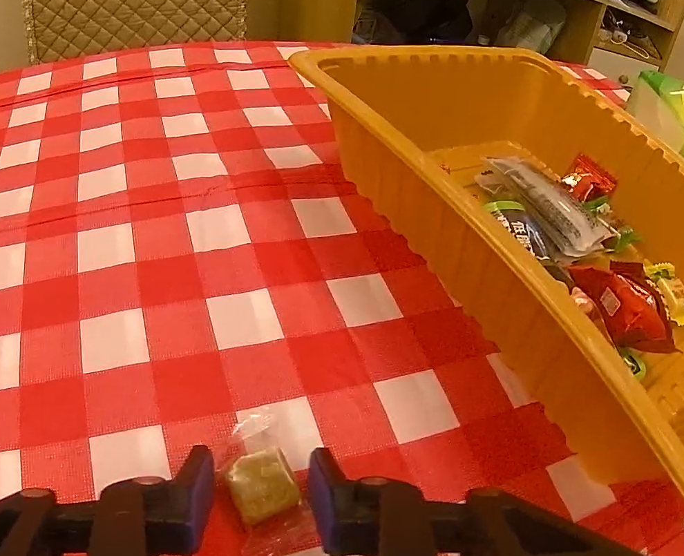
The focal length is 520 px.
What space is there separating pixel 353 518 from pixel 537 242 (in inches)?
7.78

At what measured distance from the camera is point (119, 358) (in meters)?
0.188

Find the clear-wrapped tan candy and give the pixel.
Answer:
(262, 487)

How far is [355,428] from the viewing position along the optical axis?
0.185m

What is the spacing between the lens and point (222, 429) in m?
0.175

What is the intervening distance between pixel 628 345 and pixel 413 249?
0.382 feet

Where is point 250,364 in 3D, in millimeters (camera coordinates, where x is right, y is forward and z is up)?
(-36, 197, -34)

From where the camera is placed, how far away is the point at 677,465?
12.1 cm

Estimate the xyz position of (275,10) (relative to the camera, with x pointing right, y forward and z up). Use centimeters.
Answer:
(-13.9, 112.9, 65.4)

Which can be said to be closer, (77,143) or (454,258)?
(454,258)

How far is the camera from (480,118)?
34.1cm

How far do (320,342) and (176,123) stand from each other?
0.190 m

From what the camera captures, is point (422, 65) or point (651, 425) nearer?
point (651, 425)

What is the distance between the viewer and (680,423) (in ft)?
0.662

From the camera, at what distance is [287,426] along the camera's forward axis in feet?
0.593

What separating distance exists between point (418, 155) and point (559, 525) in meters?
0.152

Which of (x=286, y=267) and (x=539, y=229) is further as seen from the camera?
(x=539, y=229)

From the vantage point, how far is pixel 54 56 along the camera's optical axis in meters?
0.803
